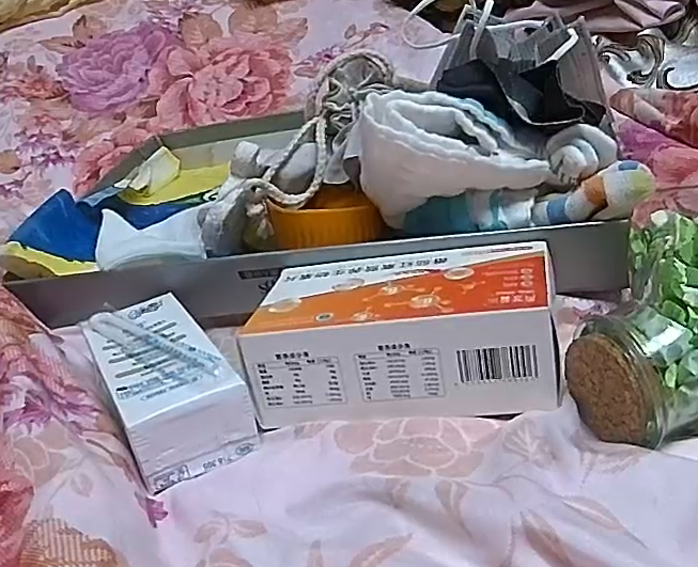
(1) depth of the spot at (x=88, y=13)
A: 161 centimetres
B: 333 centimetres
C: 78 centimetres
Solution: C
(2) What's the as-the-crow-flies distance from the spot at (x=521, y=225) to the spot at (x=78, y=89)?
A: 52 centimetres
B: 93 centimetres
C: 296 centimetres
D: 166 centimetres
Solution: A
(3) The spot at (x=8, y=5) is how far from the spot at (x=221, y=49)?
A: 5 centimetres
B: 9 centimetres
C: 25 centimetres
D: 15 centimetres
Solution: C
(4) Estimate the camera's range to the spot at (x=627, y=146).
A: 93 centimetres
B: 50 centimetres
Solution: B
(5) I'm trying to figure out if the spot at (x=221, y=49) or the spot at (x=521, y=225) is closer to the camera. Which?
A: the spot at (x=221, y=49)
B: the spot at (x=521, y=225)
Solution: B
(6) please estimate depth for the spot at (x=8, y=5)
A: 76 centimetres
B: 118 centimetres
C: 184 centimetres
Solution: A
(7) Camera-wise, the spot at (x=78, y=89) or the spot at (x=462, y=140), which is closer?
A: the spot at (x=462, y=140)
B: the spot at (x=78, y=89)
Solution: A
